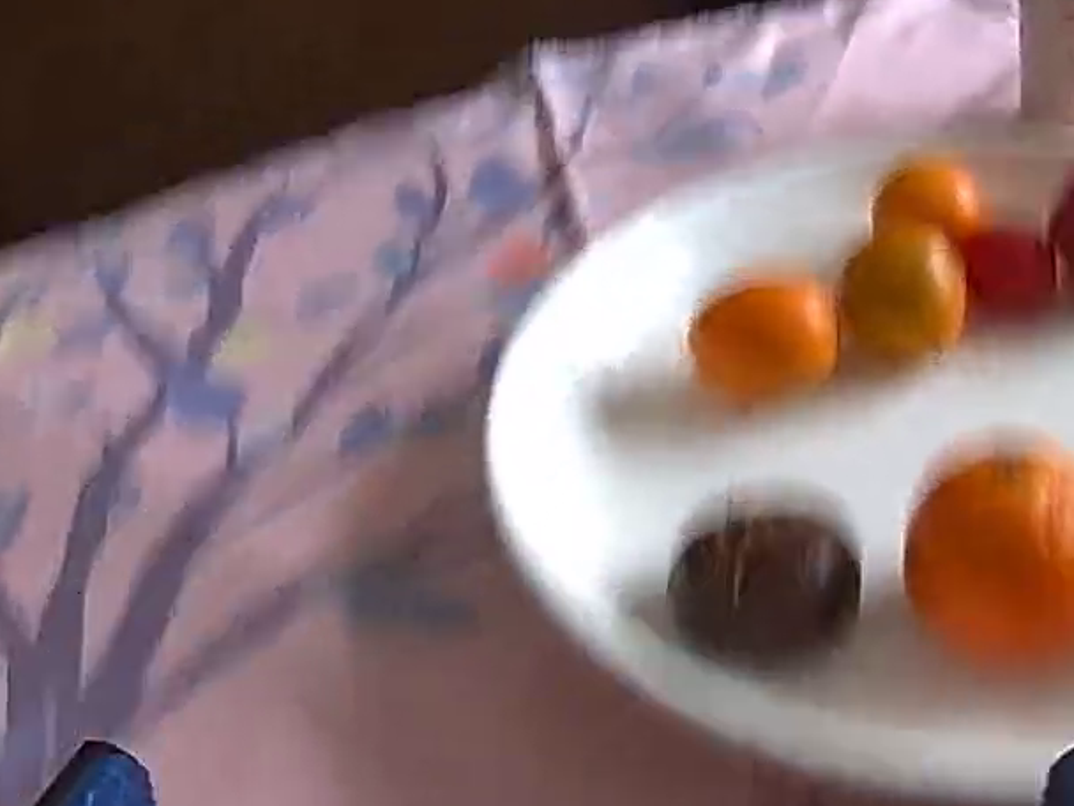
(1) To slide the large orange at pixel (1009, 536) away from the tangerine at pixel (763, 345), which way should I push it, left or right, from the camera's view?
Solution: Right.
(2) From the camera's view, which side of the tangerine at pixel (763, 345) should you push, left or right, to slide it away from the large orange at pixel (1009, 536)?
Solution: Right.
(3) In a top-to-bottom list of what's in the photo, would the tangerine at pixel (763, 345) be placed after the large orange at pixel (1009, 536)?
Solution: No.
